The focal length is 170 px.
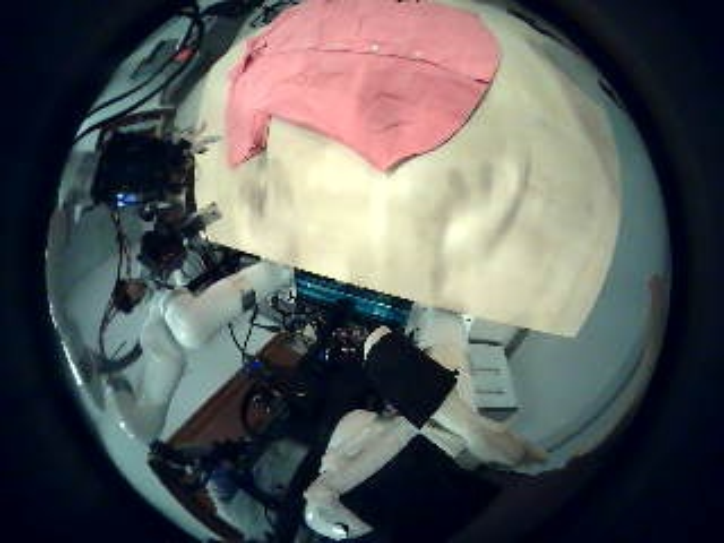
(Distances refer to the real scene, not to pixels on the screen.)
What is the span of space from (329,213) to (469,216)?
0.235m

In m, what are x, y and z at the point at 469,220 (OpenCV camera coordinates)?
(0.168, -0.069, 0.220)

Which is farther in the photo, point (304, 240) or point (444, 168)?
point (304, 240)

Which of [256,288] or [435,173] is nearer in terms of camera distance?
[435,173]

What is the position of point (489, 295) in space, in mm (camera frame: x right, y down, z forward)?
(228, 48, 243)

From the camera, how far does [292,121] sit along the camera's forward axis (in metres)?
0.252

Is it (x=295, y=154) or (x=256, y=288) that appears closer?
(x=295, y=154)

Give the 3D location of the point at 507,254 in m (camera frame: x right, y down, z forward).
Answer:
(0.237, -0.020, 0.210)

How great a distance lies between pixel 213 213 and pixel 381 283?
1.050 feet

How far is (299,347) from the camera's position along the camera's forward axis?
1706mm

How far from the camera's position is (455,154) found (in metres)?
0.192

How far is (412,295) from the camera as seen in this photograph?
30.0 cm

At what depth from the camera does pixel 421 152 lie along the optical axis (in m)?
0.209

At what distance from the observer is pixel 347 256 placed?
0.323 m

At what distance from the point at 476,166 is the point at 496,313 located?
249mm

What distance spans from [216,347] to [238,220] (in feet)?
5.556

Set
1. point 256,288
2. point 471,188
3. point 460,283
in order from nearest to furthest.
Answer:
point 471,188 → point 460,283 → point 256,288

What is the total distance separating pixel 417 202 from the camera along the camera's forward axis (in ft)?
0.789

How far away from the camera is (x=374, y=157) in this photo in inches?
9.29

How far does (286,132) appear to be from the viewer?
0.880ft

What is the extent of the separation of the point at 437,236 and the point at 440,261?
0.135 feet

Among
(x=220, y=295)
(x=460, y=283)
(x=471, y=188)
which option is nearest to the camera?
(x=471, y=188)

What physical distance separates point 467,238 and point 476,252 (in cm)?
2.7
